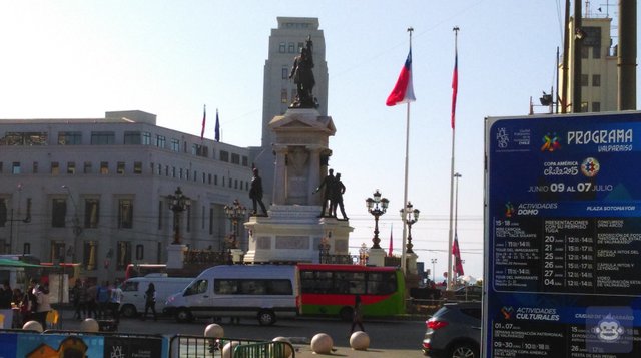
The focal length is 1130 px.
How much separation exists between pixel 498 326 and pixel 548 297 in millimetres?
611

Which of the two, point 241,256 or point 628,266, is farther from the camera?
point 241,256

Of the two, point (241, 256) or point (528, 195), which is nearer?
point (528, 195)

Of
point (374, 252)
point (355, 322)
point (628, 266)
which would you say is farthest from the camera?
point (374, 252)

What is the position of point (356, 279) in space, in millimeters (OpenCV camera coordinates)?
(1543, 4347, 49000)

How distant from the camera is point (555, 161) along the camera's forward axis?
10.7m

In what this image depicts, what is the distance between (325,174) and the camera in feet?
196

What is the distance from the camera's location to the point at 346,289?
4875 centimetres

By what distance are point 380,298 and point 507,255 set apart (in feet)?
126

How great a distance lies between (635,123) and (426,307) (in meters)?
43.6

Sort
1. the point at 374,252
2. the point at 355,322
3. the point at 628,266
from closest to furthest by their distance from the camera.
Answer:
the point at 628,266, the point at 355,322, the point at 374,252

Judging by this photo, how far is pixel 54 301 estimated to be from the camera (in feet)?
123

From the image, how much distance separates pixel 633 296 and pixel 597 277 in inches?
14.3

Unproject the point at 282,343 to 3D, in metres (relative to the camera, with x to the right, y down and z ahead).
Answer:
(-0.59, 2.59, 17.80)

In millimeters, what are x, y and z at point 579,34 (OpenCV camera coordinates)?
(5650, -3147, 24641)

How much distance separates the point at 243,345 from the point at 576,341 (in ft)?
20.8

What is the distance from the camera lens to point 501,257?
1091cm

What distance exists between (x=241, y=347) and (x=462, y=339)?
791cm

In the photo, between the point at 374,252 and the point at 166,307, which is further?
the point at 374,252

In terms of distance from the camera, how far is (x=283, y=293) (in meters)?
43.9

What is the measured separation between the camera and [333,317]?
5016 centimetres

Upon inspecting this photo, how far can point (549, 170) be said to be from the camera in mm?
10742

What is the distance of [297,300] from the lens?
43719 mm
